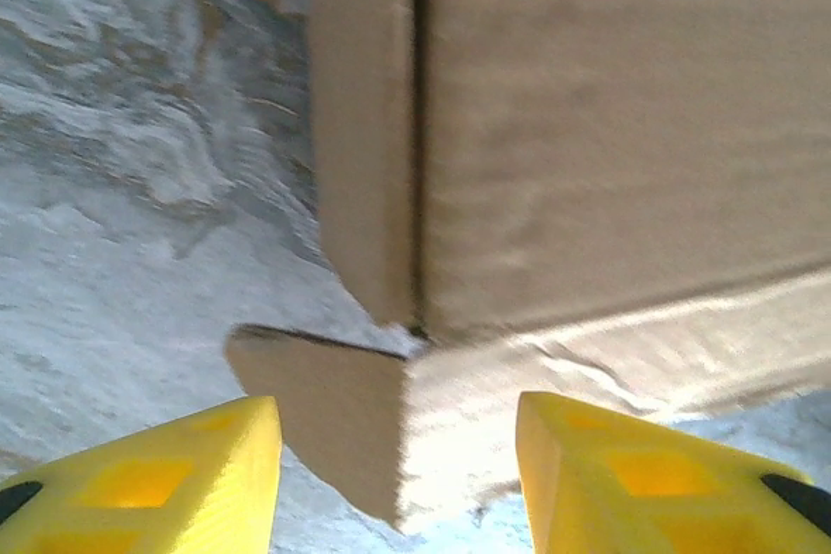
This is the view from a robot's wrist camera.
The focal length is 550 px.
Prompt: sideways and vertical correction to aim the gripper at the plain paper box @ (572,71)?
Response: 2.8 centimetres right, then 5.5 centimetres up.

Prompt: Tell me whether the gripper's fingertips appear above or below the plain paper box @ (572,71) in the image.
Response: Below.

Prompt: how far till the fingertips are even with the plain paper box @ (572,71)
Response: 2.2 centimetres.

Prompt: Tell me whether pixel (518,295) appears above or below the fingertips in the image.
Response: Above.

